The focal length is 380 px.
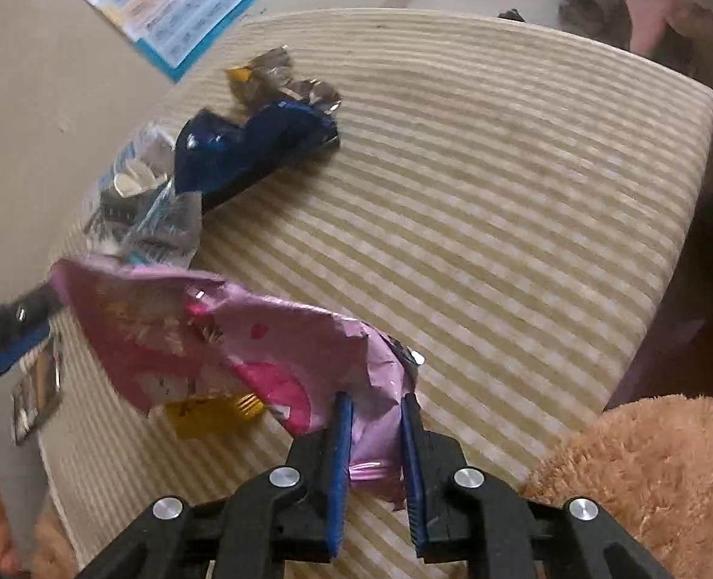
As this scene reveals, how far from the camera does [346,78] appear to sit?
0.247m

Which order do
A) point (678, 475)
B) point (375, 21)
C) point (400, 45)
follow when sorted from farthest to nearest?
point (375, 21)
point (400, 45)
point (678, 475)

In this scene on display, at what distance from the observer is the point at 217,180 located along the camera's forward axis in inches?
8.30

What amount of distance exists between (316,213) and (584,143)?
5.78 inches

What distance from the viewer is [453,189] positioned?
6.84 inches

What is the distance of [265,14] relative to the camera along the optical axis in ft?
2.254

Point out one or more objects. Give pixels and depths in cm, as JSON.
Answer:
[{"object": "tabletop", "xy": [495, 221], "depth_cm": 15.8}, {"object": "pink bag", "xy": [224, 341], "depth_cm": 11.1}]

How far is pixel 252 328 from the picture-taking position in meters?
0.110

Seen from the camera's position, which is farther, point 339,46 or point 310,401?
point 339,46

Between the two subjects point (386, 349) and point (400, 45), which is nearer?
point (386, 349)

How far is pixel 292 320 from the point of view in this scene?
0.111 m

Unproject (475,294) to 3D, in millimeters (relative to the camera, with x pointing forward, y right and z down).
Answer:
(150, 49, 2)

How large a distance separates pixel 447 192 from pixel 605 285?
0.278ft

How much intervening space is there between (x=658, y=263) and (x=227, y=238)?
0.767 ft

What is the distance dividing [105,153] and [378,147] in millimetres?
565

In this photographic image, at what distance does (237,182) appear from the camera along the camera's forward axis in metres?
0.216

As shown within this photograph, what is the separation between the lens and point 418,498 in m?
0.073

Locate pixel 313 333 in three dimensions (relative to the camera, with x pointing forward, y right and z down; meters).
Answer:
(0.111, -0.013, 0.013)
